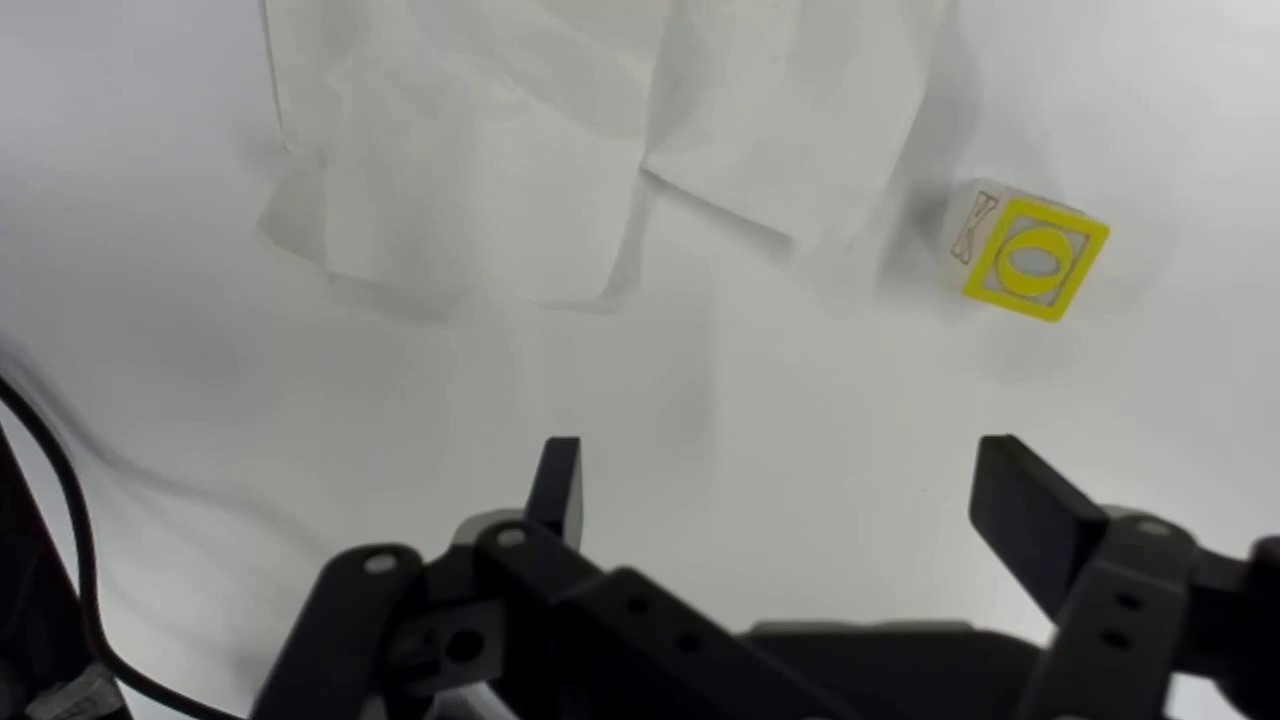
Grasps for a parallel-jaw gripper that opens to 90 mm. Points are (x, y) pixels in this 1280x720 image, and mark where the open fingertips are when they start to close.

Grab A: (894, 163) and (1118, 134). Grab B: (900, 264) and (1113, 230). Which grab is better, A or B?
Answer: B

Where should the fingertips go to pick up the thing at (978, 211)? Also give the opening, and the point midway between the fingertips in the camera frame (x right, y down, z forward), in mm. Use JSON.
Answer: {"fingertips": [[980, 347], [1032, 118]], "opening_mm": 72, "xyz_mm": [112, -38, 227]}

